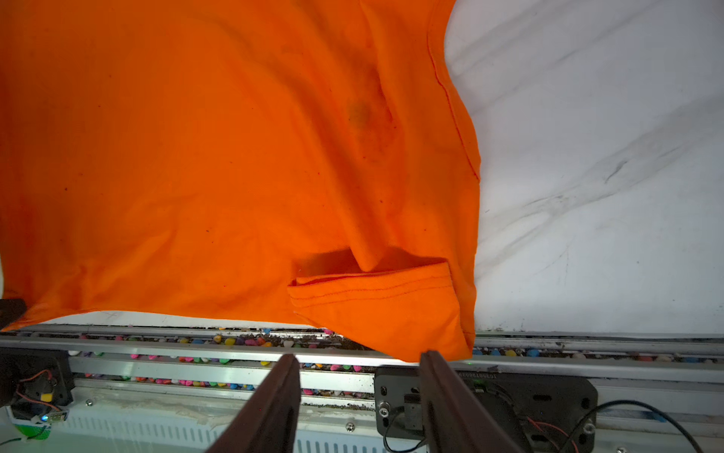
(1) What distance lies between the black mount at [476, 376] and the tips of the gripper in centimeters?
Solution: Approx. 21.3 centimetres
